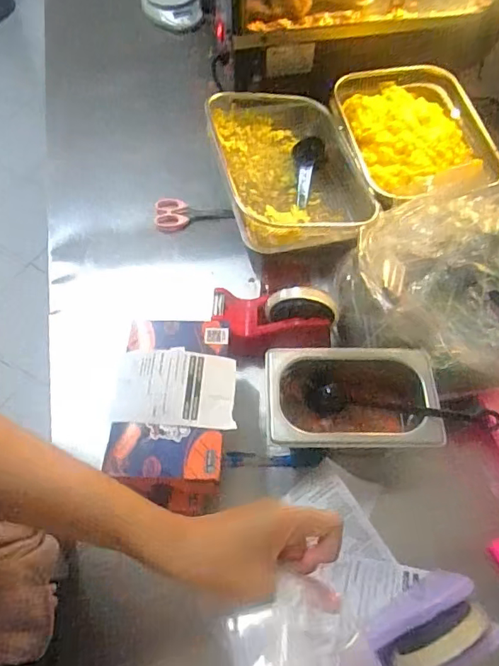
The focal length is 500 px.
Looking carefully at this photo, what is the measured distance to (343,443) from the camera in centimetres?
49.1

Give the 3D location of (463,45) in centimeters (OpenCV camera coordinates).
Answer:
(34.1, -45.8, 79.9)

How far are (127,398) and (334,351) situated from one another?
0.22 metres

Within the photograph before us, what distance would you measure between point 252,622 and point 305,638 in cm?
5.3

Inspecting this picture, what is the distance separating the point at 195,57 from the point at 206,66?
0.04 meters

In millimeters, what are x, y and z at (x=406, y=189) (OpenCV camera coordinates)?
(208, -189, 662)

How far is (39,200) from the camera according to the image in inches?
64.75

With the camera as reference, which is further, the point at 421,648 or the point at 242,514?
the point at 421,648

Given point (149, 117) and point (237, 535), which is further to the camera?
point (149, 117)

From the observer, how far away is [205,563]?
327 mm

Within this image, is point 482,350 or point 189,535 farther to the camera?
point 482,350

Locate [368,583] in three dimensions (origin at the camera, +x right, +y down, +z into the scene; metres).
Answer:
(0.120, 0.252, 0.504)

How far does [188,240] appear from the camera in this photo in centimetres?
75.2

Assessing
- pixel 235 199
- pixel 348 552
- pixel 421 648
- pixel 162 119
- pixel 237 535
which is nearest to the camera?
pixel 237 535

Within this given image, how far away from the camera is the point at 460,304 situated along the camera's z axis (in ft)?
1.79

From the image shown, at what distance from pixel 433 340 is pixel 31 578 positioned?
1.464 ft

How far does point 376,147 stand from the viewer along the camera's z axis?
0.73m

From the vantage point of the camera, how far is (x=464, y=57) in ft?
2.74

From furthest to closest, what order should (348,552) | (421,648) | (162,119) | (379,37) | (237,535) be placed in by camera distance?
(162,119) → (379,37) → (348,552) → (421,648) → (237,535)

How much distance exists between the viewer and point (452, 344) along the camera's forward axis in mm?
543

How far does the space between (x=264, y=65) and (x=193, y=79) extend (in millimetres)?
165

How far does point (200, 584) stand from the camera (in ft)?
1.07

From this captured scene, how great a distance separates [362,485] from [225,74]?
69.6cm
